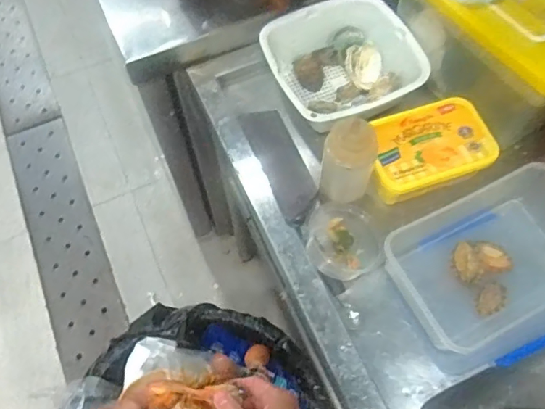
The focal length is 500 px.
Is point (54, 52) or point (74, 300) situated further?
point (54, 52)

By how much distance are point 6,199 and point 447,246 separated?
1.43 m

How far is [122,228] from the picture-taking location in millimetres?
1567

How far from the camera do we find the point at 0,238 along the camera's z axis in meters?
1.55

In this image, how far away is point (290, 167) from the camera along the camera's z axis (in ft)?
2.45

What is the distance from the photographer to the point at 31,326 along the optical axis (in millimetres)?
1409

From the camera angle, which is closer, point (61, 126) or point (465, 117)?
point (465, 117)

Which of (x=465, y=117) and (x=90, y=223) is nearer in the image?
(x=465, y=117)

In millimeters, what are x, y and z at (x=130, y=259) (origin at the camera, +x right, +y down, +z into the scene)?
(-432, 166, 1512)

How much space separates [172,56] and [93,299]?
0.91 m

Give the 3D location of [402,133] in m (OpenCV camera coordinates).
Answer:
(0.184, -0.100, 0.706)

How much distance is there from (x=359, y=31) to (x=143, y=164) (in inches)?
41.27

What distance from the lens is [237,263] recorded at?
4.880ft

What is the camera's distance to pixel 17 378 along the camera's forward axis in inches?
52.74

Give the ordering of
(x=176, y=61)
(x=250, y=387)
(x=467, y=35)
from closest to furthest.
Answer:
(x=250, y=387) → (x=467, y=35) → (x=176, y=61)

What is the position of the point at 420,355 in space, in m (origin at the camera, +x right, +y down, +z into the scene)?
(0.188, 0.191, 0.631)

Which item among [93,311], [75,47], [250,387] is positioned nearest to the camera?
[250,387]

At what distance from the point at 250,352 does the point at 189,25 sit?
601mm

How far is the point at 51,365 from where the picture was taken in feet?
4.48

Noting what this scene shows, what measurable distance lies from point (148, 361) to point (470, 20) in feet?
2.47

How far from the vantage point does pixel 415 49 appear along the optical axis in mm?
754

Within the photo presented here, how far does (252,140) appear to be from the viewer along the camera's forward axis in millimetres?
767

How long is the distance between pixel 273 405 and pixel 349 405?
147 mm
